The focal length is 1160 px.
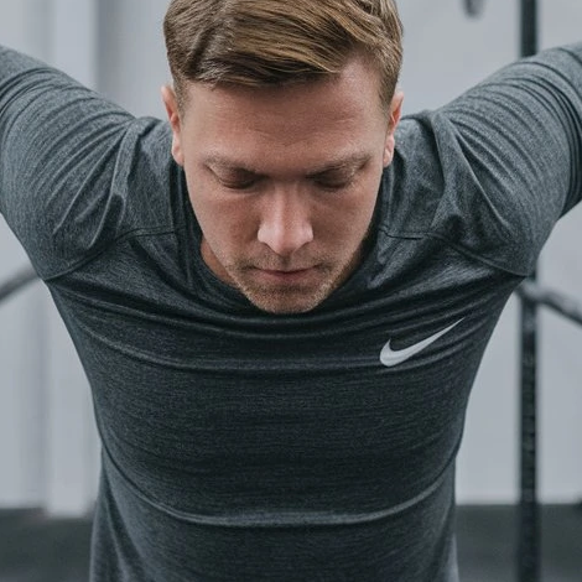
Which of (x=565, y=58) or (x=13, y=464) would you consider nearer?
(x=565, y=58)

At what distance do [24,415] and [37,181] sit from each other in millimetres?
3190

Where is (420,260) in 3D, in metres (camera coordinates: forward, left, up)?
(1.09, -0.12, 0.03)

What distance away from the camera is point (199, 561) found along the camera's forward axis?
1146mm

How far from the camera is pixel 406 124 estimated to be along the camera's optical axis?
119 cm

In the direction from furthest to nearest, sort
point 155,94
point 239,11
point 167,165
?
point 155,94
point 167,165
point 239,11

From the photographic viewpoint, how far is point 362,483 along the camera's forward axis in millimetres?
1125

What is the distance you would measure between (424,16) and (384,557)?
3245 mm

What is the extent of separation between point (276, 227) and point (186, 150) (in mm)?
109

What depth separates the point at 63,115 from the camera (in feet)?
3.69

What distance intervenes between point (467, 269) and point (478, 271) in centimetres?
1

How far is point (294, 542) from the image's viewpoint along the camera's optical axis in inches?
44.8

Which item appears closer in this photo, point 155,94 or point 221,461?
point 221,461

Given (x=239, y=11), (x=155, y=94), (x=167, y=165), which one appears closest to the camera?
(x=239, y=11)

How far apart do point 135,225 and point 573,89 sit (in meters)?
0.49

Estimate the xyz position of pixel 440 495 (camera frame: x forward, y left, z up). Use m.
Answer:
(1.22, -0.15, -0.21)

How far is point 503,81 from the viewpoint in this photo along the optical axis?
4.03ft

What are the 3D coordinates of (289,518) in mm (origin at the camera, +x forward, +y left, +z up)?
(1129, 2, -216)

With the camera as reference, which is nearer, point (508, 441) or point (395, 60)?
point (395, 60)

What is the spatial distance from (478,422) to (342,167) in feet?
11.2

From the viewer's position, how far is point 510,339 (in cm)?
419

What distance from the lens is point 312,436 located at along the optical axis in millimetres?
1091

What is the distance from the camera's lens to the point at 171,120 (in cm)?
106
